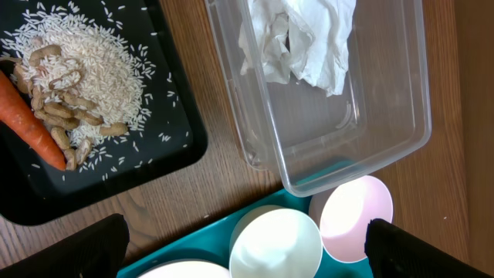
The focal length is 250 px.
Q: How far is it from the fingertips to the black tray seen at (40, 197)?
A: 25.9 centimetres
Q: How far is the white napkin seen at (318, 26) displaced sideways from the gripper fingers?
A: 7.1 centimetres to the right
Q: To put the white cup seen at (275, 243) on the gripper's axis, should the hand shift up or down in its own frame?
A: down
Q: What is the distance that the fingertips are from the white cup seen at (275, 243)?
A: 27.1 centimetres
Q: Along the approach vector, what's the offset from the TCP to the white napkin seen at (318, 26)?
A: 20.3 centimetres
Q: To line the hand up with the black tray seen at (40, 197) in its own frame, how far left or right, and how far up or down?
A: 20.7 centimetres to the left, then 8.9 centimetres down
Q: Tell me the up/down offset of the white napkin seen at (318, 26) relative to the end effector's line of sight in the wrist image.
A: 6.4 centimetres up
